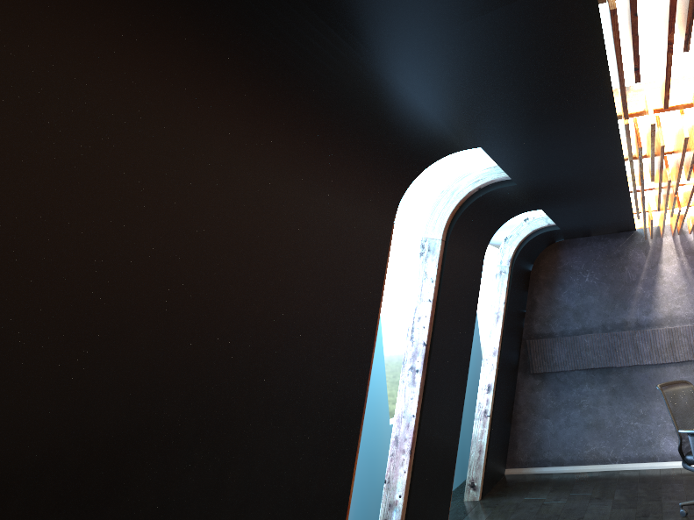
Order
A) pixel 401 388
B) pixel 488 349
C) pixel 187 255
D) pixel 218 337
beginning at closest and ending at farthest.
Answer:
pixel 187 255, pixel 218 337, pixel 401 388, pixel 488 349

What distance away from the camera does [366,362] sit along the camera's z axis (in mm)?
5032

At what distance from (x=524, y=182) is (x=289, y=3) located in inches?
157

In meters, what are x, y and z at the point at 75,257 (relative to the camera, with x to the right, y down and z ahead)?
(-0.83, -0.01, 2.43)

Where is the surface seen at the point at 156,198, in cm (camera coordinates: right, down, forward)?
(-67, -22, 275)

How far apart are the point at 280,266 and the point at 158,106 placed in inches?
49.2

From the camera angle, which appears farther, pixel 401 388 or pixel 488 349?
pixel 488 349

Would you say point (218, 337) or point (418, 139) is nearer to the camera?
point (218, 337)

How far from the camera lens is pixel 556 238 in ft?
34.2

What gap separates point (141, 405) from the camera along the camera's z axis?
2.89 m

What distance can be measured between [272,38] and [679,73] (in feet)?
12.2

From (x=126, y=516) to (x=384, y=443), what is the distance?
5.33 meters

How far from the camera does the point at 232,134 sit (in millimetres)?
3107

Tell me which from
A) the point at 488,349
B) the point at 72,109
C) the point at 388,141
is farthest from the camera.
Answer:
the point at 488,349

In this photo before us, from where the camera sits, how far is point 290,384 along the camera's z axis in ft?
13.2

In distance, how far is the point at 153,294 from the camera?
112 inches

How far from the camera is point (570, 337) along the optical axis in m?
10.7

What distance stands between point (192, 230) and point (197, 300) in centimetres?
30

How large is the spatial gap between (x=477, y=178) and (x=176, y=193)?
3906 mm

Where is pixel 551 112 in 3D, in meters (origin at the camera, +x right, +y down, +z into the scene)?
(1.17, -0.83, 4.27)

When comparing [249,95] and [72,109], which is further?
[249,95]

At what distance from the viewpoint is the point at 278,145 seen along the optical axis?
3.45 meters

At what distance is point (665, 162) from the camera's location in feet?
20.0
